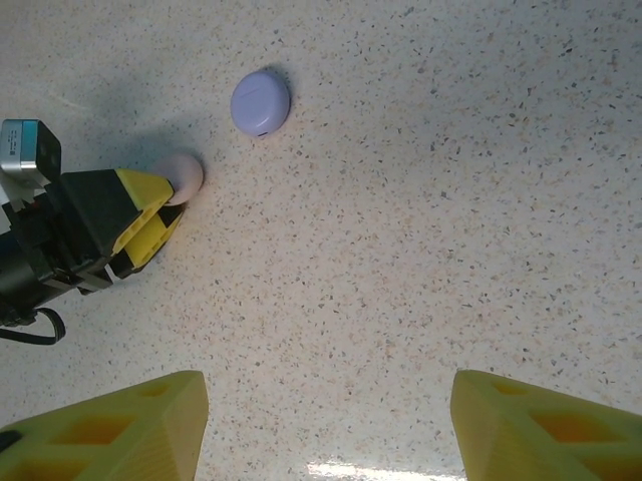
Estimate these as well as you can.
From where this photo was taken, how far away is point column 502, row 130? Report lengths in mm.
229 mm

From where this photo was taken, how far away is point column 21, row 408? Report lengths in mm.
442 mm

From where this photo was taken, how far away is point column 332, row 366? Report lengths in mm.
267 mm

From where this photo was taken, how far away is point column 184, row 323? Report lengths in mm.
335 mm

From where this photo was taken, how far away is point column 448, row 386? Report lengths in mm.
232 mm

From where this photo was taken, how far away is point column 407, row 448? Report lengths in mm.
240 mm

